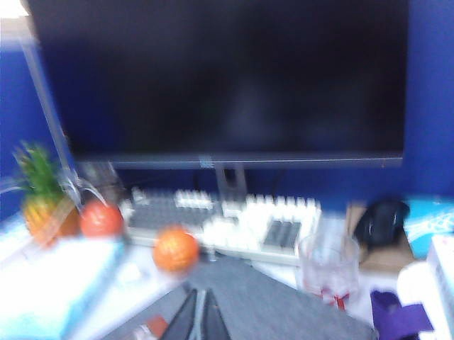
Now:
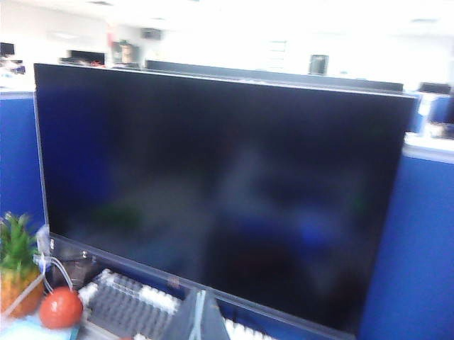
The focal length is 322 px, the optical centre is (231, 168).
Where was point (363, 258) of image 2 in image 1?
[395, 57]
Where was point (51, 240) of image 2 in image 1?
[75, 170]
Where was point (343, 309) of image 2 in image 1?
[383, 123]
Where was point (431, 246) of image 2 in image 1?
out of view
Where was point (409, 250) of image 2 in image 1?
[438, 63]
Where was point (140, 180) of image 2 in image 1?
[148, 60]
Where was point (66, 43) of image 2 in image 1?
hidden
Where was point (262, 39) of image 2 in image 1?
out of view
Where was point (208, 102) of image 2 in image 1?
out of view
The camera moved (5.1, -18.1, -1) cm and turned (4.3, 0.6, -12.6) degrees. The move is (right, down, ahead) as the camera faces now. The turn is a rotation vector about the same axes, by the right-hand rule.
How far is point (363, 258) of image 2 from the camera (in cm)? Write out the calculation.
Same point in image 1: (395, 57)
Lens distortion: small
With the camera's turn undone = (395, 57) rotated by (-4.3, -0.6, 12.6) degrees = (405, 121)
Parallax in y = 121 - 258 = -137 px
Pixels from centre = 121 - 168 = -47 px
Depth = (focal length * move down - pixels from centre * move ahead) / parallax = (322 * (-18.1) - (-47) * (-1)) / (-137) = (-5828.2 - 47) / (-137) = -5875.2 / (-137) = 42.9 cm
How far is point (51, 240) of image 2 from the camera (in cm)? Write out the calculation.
Same point in image 1: (75, 170)
Lens distortion: small
With the camera's turn undone = (75, 170) rotated by (-4.3, -0.6, 12.6) degrees = (72, 159)
Parallax in y = 159 - 240 = -81 px
Pixels from centre = 159 - 168 = -9 px
Depth = (focal length * move down - pixels from centre * move ahead) / parallax = (322 * (-18.1) - (-9) * (-1)) / (-81) = (-5828.2 - 9) / (-81) = -5837.2 / (-81) = 72.1 cm
